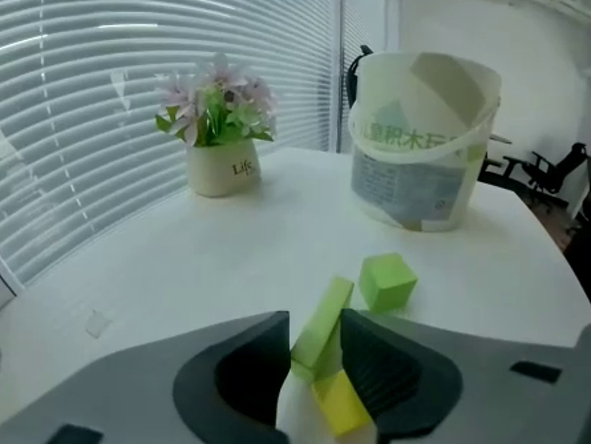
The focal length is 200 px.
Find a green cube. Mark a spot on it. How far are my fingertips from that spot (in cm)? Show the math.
Where the fingertips would meet: pixel (330, 311), depth ≈ 11.0 cm
Green cube: pixel (387, 281), depth ≈ 12.5 cm
Forward = object depth − fingertip depth = 12.5 − 11.0 = 1.5 cm
Right of the fingertips ≈ 3.8 cm
Down from the fingertips ≈ -1.3 cm
Total distance = √(forward² + right² + down²) = √(1.5² + 3.8² + (-1.3)²) = 4.3 cm
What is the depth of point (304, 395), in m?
0.09
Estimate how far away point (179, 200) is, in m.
0.28
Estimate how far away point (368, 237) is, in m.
0.21
